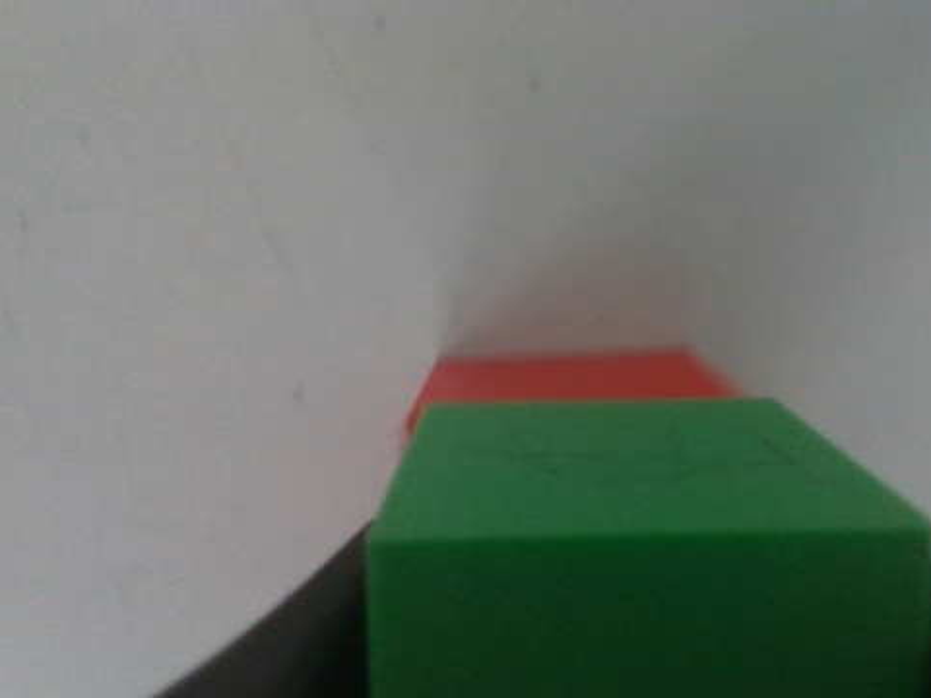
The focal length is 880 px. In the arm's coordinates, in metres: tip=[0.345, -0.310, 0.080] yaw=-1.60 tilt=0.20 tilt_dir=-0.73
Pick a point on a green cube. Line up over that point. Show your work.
Green cube: at (644, 534)
Where the gripper would land: (569, 447)
Offset right in the picture: about -0.002 m
Offset up in the picture: about 0.020 m, after correcting for the viewing angle (in raw pixels, the point is below the landing spot)
Picture right, in the arm's axes = (cos(yaw), sin(yaw)) = (cos(-1.60), sin(-1.60)) = (-0.029, -1.000)
Picture up, in the arm's axes = (-sin(yaw), cos(yaw)) = (1.000, -0.029)
Move = offset right * picture right + offset up * picture up = -0.002 * (-0.029, -1.000) + 0.020 * (1.000, -0.029) = (0.020, 0.001) m
Target = tip + move = (0.345, -0.310) + (0.020, 0.001) = (0.365, -0.309) m
Distance to move = sqrt(0.020^2 + 0.001^2) = 0.02002 m
Lined up to begin with (within 0.02 m)? 0.02002 >= 0.02, so no
